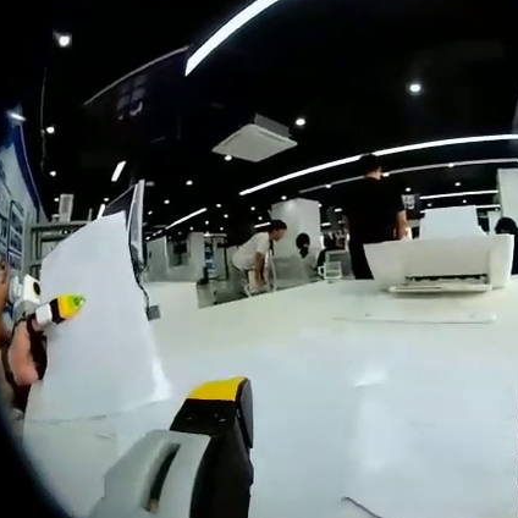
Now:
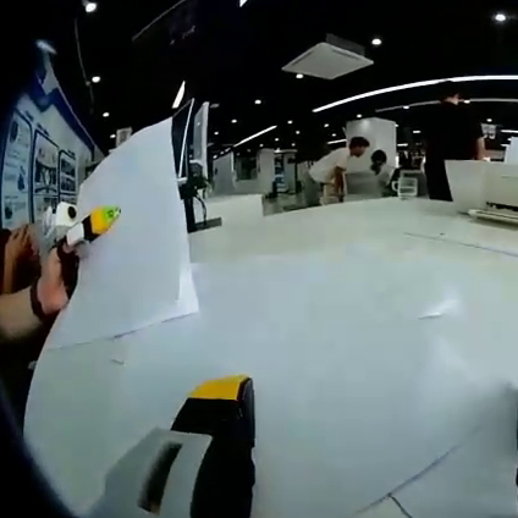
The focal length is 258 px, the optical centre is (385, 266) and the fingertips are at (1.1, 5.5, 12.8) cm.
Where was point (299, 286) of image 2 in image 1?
[252, 372]
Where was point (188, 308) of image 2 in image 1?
[161, 393]
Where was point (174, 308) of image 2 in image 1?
[149, 392]
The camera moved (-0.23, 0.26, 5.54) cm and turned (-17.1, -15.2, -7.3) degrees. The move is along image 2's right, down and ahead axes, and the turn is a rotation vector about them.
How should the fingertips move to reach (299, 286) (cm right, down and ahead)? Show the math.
In image 1: (252, 372)
Lens distortion: too large to triangulate
Estimated depth ≈ 23.3 cm
Right of the camera ≈ -8.1 cm
Down from the camera ≈ 1.9 cm
From the fingertips = (right, down, depth) − fingertips = (-8.1, 1.9, 23.3) − (1.1, 5.5, 12.8) = (-9.2, -3.6, 10.5) cm
Between the fingers? no
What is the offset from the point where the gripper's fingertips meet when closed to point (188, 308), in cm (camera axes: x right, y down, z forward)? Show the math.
In image 1: (161, 393)
Lens distortion: too large to triangulate
Estimated depth ≈ 17.0 cm
Right of the camera ≈ -16.7 cm
Down from the camera ≈ 3.6 cm
From the fingertips = (right, down, depth) − fingertips = (-16.7, 3.6, 17.0) − (1.1, 5.5, 12.8) = (-17.8, -1.9, 4.2) cm
Between the fingers? no
